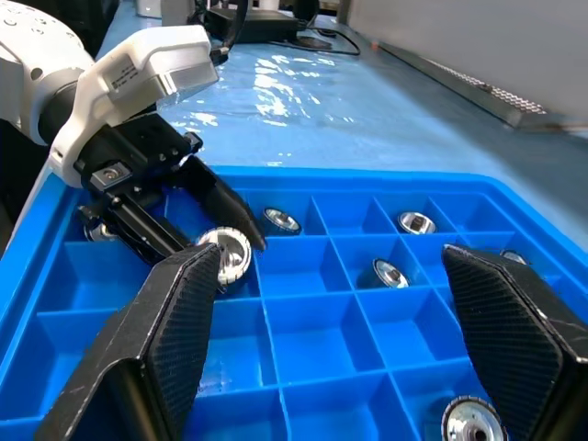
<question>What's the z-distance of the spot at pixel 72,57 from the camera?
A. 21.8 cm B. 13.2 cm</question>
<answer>A</answer>
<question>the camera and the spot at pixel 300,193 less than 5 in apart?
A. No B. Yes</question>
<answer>A</answer>
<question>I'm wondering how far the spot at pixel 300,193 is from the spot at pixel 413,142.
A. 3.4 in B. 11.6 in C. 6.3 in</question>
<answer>B</answer>
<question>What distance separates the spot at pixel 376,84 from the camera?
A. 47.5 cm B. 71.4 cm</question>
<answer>B</answer>
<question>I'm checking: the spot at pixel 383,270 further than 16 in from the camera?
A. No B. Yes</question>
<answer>A</answer>
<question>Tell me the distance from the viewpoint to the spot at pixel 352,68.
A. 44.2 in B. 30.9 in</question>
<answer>B</answer>
